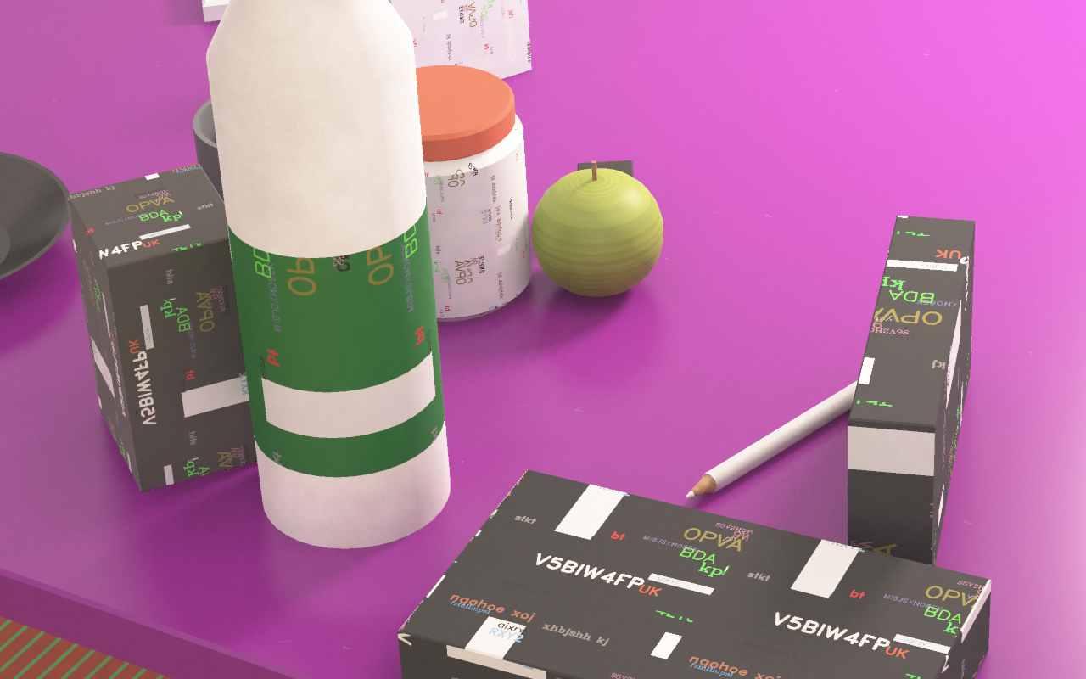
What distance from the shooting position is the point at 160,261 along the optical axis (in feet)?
4.368

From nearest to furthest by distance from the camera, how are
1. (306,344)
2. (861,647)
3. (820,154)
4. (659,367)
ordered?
(861,647), (306,344), (659,367), (820,154)

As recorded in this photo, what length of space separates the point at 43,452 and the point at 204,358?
111 millimetres

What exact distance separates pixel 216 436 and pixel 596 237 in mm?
221

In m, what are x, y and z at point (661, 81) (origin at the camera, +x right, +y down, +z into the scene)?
(0.068, -0.149, 1.706)

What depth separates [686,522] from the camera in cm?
128.3

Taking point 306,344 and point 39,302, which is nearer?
point 306,344

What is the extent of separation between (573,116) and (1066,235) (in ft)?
0.976

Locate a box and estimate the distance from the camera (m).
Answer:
(164, 324), 1.349 m

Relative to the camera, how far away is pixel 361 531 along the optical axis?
4.399ft

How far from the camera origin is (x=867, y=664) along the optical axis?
3.926ft

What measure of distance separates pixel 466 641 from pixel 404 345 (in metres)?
0.148

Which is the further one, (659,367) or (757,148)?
(757,148)

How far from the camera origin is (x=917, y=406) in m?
1.265

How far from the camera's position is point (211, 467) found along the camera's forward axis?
4.587 feet

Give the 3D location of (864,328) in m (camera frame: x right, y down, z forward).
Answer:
(0.160, -0.005, 1.477)

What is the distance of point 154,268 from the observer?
4.370ft

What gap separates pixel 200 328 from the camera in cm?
135.7
